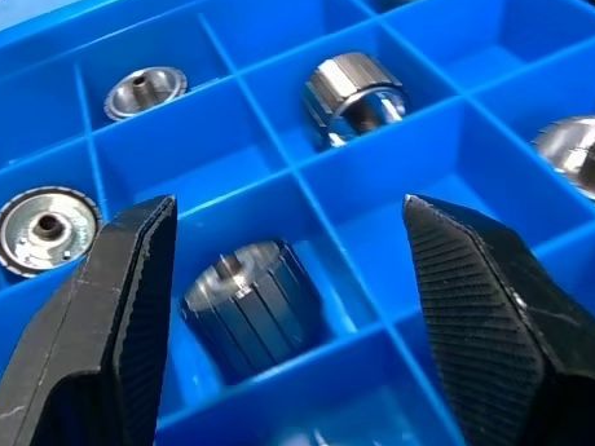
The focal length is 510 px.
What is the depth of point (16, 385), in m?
0.059
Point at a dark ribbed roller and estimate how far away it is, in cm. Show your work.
Pixel: (250, 314)
Edge pixels: (199, 339), (308, 277)
Size in pixels = √((308 - 199)² + (339 - 277)²) = 125 px
Physical size ≈ 3.4 cm
Distance from the camera = focal length · physical size / size in pixels = 510 · 3.4 / 125 = 13.9 cm
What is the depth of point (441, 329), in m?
0.086
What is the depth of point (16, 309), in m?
0.130
